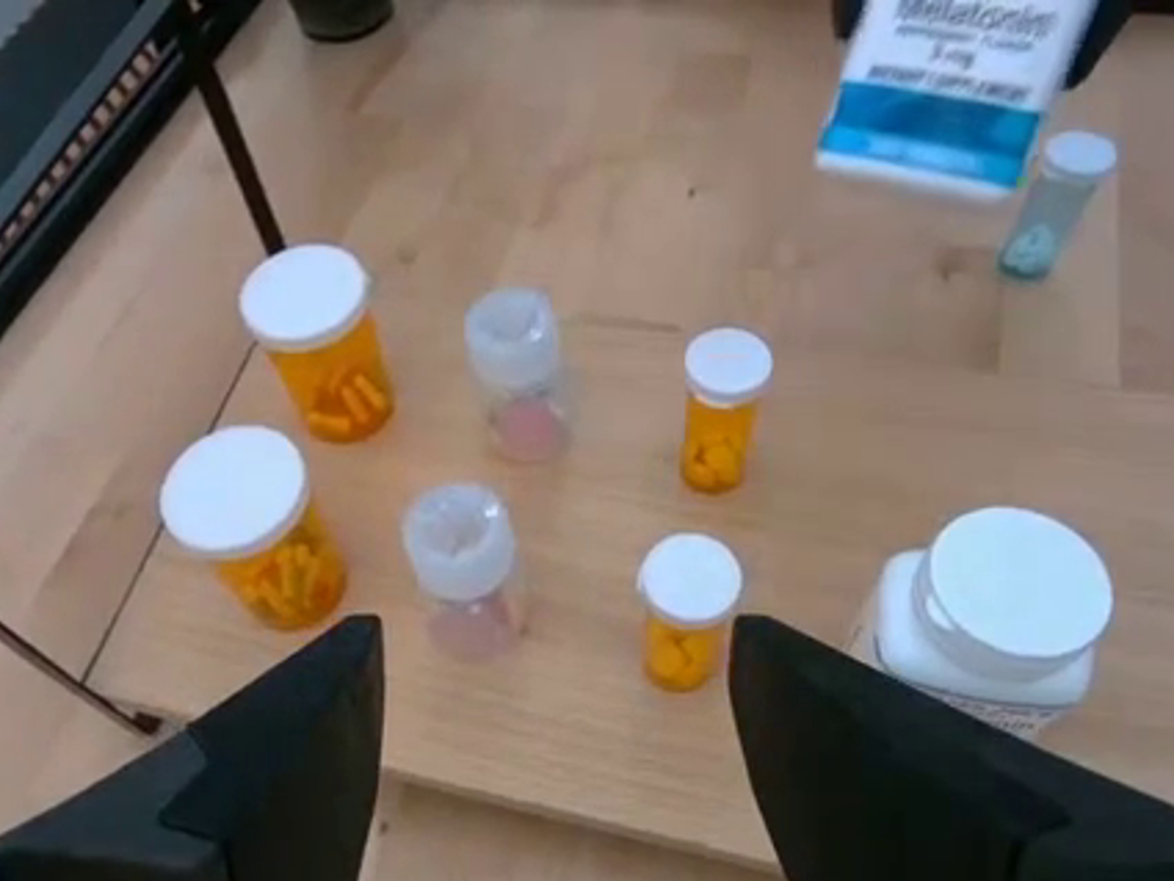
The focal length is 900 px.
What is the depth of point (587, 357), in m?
0.364
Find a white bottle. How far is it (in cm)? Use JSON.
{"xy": [990, 608], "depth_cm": 20.3}
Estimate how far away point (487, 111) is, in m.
0.531
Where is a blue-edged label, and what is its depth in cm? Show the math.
Location: (926, 133)
Edge pixels: (834, 113), (1029, 151)
Apparent span = sqrt((1029 - 834)^2 + (151 - 113)^2) = 199 px
Physical span: about 4.5 cm
Depth = focal length * physical span / apparent span = 900 * 4.5 / 199 = 20.4 cm
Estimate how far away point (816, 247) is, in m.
0.440
